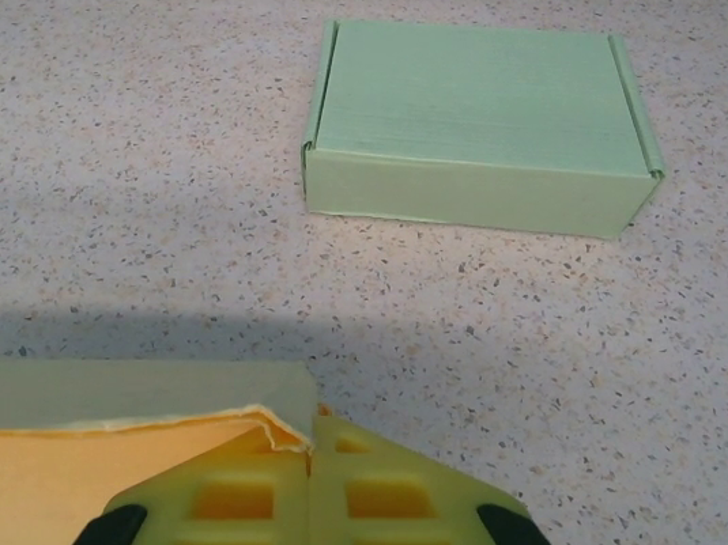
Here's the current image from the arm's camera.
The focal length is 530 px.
### To pick up the pale green box, how wide is it across? Roughly is fine.
6 inches

